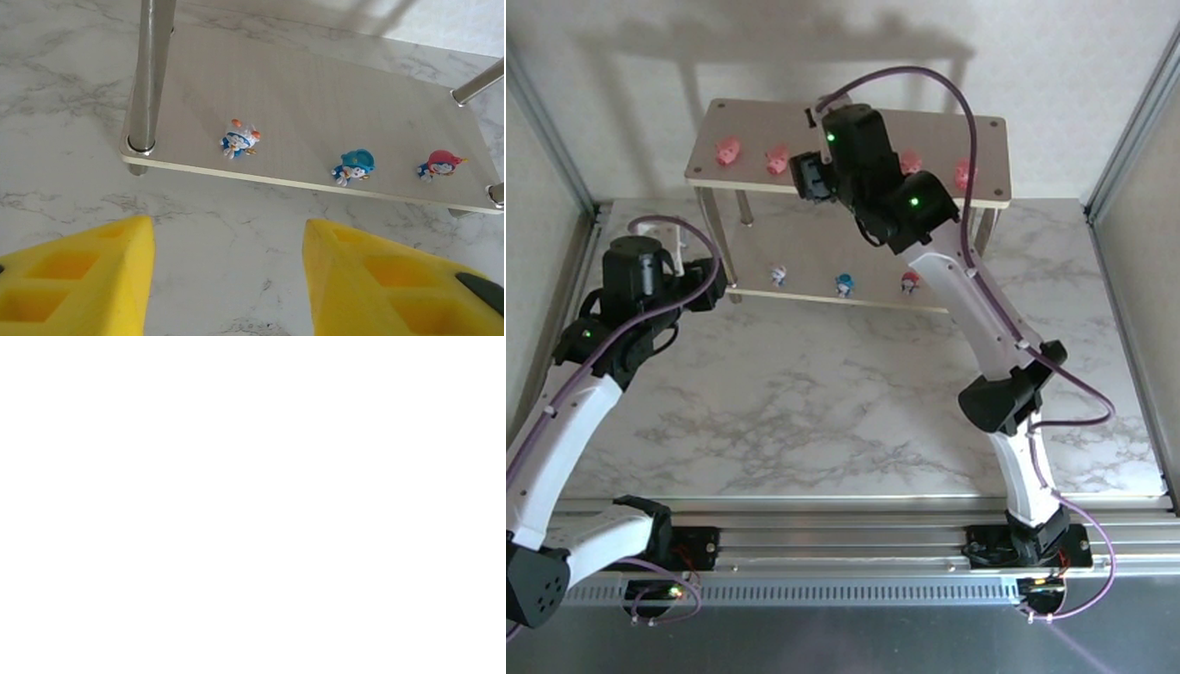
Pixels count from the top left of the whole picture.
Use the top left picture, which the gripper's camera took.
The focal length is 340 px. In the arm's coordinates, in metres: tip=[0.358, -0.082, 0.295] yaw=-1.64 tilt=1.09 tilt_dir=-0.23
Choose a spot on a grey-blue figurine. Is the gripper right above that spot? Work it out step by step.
Grey-blue figurine: at (238, 139)
Where the gripper would land: (146, 304)
Error right in the image: about 0.061 m
Error up in the image: about 0.141 m
Image right, in the arm's axes = (cos(yaw), sin(yaw)) = (cos(-1.64), sin(-1.64)) = (-0.069, -0.998)
Image up, in the arm's axes = (-sin(yaw), cos(yaw)) = (0.998, -0.069)
Move = error right * image right + error up * image up = 0.061 * (-0.069, -0.998) + 0.141 * (0.998, -0.069) = (0.137, -0.071) m
New position = tip + move = (0.358, -0.082) + (0.137, -0.071) = (0.495, -0.153) m
Distance to move = sqrt(0.137^2 + (-0.071)^2) = 0.154 m
Lined up (within 0.02 m)? 0.154 >= 0.02, so no
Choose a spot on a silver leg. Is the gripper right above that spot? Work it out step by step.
Silver leg: at (155, 38)
Where the gripper would land: (146, 304)
Error right in the image: about -0.031 m (measured parallel to the ground, though from here the point appears right of the landing spot)
Error up in the image: about 0.130 m
Image right, in the arm's axes = (cos(yaw), sin(yaw)) = (cos(-1.64), sin(-1.64)) = (-0.069, -0.998)
Image up, in the arm's axes = (-sin(yaw), cos(yaw)) = (0.998, -0.069)
Move = error right * image right + error up * image up = -0.031 * (-0.069, -0.998) + 0.130 * (0.998, -0.069) = (0.132, 0.022) m
New position = tip + move = (0.358, -0.082) + (0.132, 0.022) = (0.490, -0.060) m
Distance to move = sqrt(0.132^2 + 0.022^2) = 0.134 m
Lined up (within 0.02 m)? 0.134 >= 0.02, so no
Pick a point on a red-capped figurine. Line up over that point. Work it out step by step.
Red-capped figurine: at (443, 165)
Where the gripper would land: (146, 304)
Error right in the image: about 0.313 m
Error up in the image: about 0.149 m
Image right, in the arm's axes = (cos(yaw), sin(yaw)) = (cos(-1.64), sin(-1.64)) = (-0.069, -0.998)
Image up, in the arm's axes = (-sin(yaw), cos(yaw)) = (0.998, -0.069)
Move = error right * image right + error up * image up = 0.313 * (-0.069, -0.998) + 0.149 * (0.998, -0.069) = (0.127, -0.323) m
New position = tip + move = (0.358, -0.082) + (0.127, -0.323) = (0.485, -0.405) m
Distance to move = sqrt(0.127^2 + (-0.323)^2) = 0.347 m
Lined up before the move (within 0.02 m)? 0.347 >= 0.02, so no
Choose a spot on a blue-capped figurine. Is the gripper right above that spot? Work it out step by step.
Blue-capped figurine: at (355, 167)
Where the gripper would land: (146, 304)
Error right in the image: about 0.190 m
Error up in the image: about 0.129 m
Image right, in the arm's axes = (cos(yaw), sin(yaw)) = (cos(-1.64), sin(-1.64)) = (-0.069, -0.998)
Image up, in the arm's axes = (-sin(yaw), cos(yaw)) = (0.998, -0.069)
Move = error right * image right + error up * image up = 0.190 * (-0.069, -0.998) + 0.129 * (0.998, -0.069) = (0.116, -0.199) m
New position = tip + move = (0.358, -0.082) + (0.116, -0.199) = (0.474, -0.281) m
Distance to move = sqrt(0.116^2 + (-0.199)^2) = 0.230 m
Lined up (within 0.02 m)? 0.230 >= 0.02, so no
